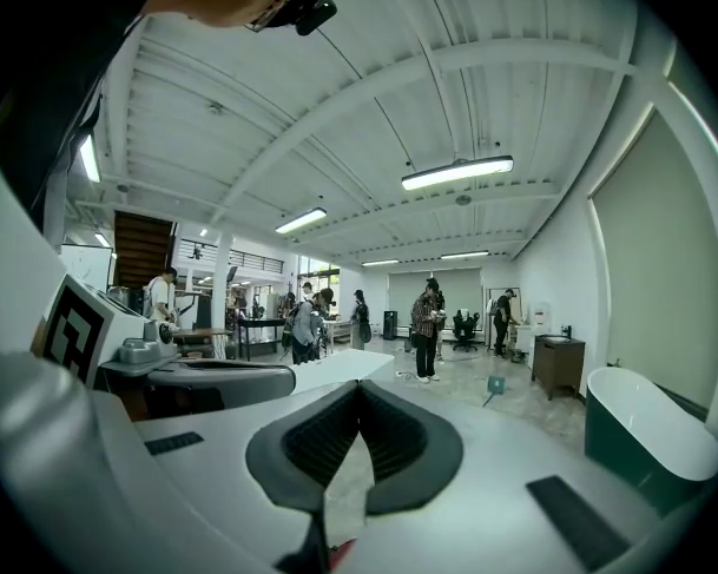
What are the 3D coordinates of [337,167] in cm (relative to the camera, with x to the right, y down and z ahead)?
(-26.8, -151.8, 203.4)

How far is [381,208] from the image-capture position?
2.967 m

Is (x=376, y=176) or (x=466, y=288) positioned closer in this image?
(x=376, y=176)

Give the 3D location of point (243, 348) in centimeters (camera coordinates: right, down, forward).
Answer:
(-257.7, 135.2, 344.1)

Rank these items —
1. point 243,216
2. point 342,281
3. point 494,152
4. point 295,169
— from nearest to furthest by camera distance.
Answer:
point 494,152 < point 295,169 < point 243,216 < point 342,281

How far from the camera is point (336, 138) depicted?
5.183ft

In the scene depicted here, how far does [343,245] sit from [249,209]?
101.89 inches

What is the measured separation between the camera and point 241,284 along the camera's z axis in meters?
4.343

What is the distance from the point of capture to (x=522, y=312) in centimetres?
366.3

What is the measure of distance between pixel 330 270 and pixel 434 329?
3.261 metres

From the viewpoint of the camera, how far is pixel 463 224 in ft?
10.831

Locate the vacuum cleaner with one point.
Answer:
(337, 554)

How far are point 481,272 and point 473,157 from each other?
146.93 inches

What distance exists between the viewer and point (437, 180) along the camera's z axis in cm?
170.3

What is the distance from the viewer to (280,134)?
1.463 m

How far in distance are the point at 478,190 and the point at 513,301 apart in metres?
3.351

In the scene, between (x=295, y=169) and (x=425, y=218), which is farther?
(x=425, y=218)

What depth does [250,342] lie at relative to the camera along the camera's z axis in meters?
3.428
